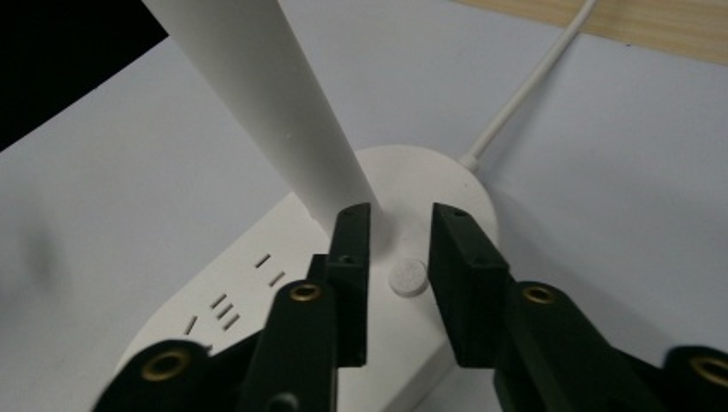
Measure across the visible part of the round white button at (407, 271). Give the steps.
Actual size: about 1.4 cm
Edges: (407, 258), (407, 296)
Size in pixels = 296 - 258 = 38 px
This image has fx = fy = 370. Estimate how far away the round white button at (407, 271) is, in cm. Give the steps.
Depth = focal length * actual size / size in pixels = 370 * 1.4 / 38 = 13.6 cm
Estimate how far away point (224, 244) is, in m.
0.21
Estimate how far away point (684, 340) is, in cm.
12.5
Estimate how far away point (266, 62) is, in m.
0.08
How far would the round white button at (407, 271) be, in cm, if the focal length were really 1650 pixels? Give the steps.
Depth = focal length * actual size / size in pixels = 1650 * 1.4 / 38 = 60.8 cm
